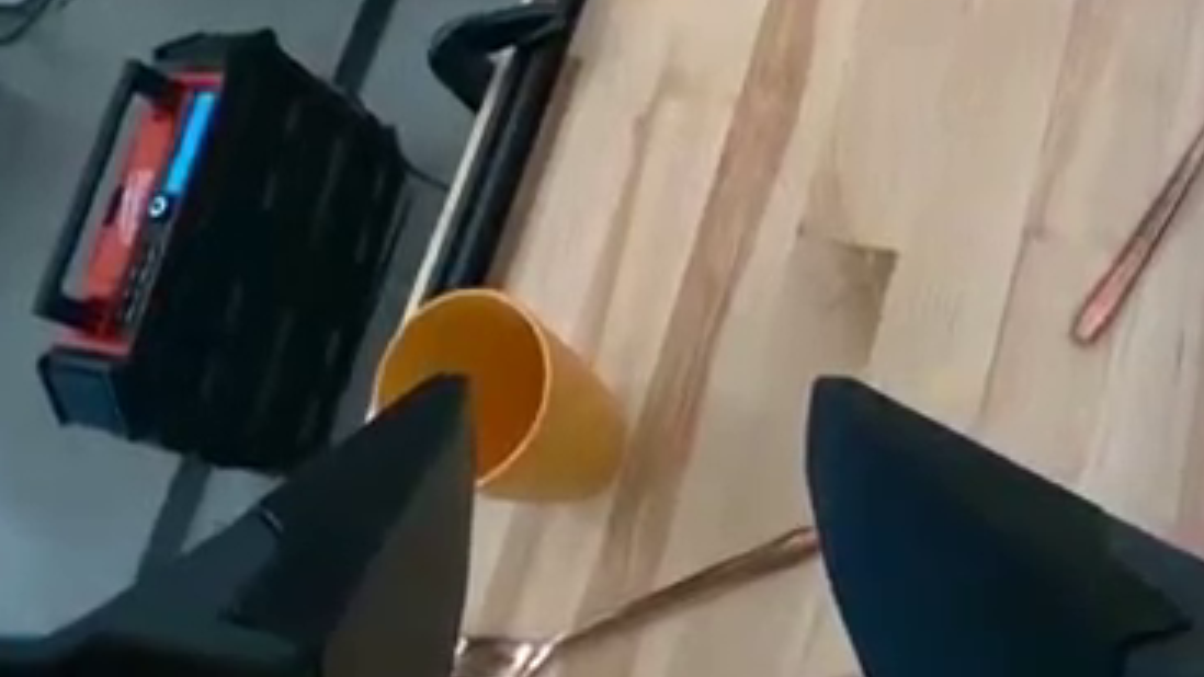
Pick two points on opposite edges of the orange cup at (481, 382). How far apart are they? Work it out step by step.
Real span ≈ 11.3 cm
Edges: (404, 322), (606, 480)
Apparent span = √((606 - 404)² + (480 - 322)²) = 256 px
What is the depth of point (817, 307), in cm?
46.4
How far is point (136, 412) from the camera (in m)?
1.25
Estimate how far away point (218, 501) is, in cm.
163.6
